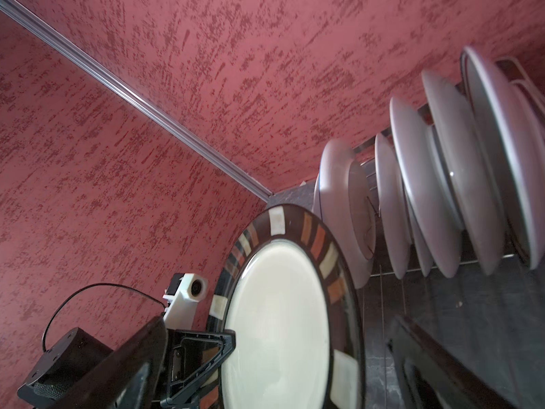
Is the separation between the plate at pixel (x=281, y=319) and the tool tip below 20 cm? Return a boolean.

true

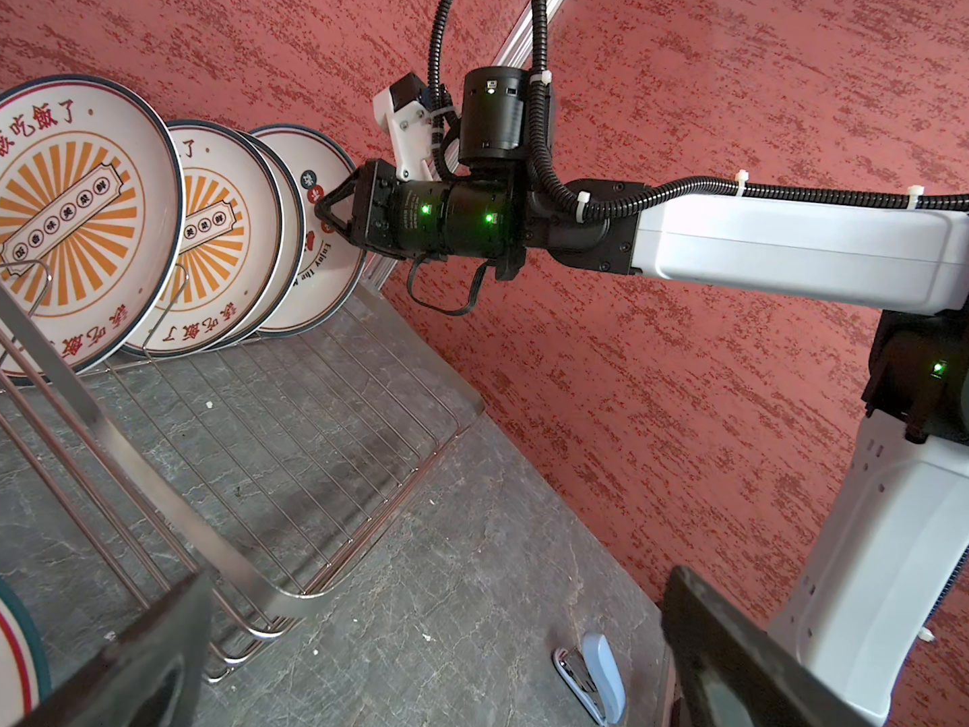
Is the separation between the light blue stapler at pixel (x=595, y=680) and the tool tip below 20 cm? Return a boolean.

false

